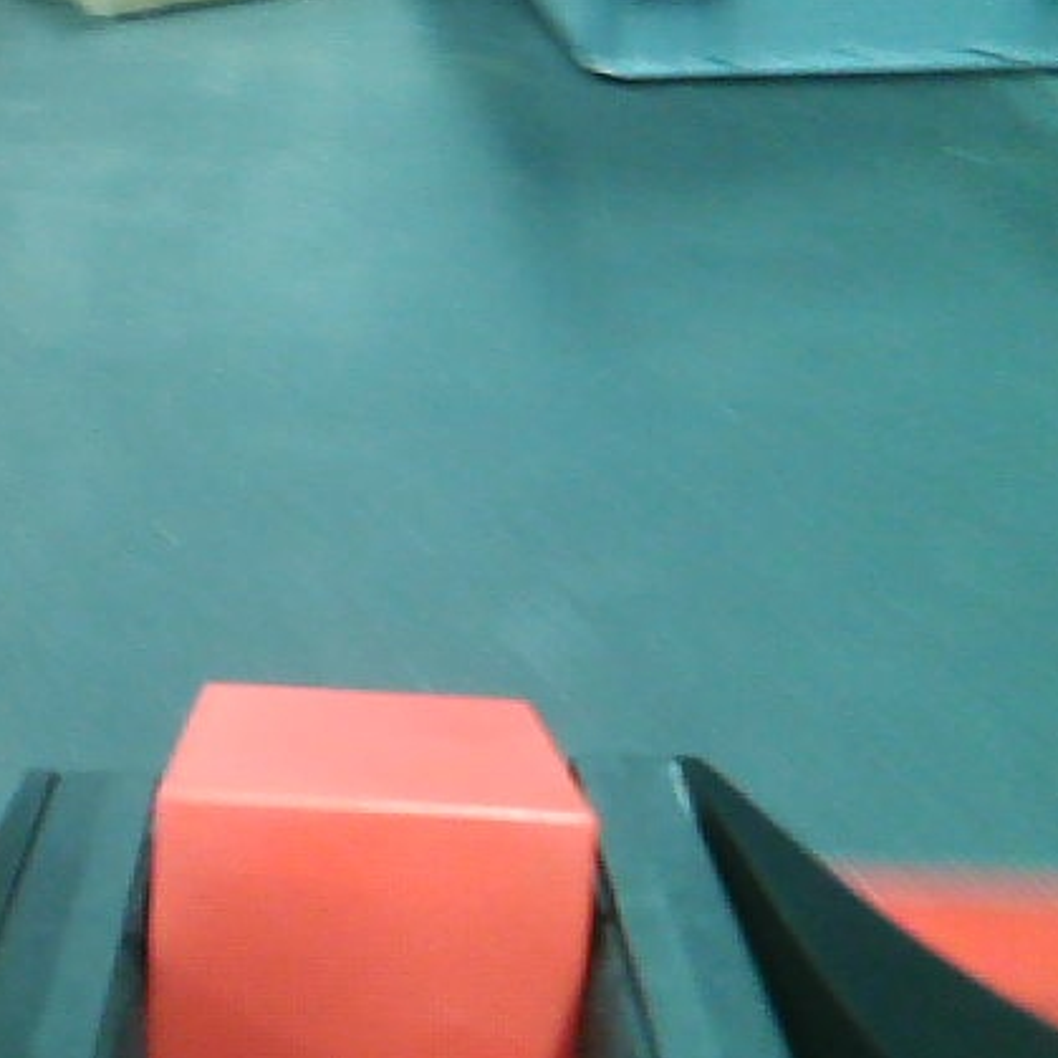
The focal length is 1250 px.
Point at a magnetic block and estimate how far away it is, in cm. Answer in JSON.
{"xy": [374, 859], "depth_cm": 9.1}
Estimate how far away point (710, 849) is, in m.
0.101
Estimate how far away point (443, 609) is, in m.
0.464
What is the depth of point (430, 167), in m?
0.769
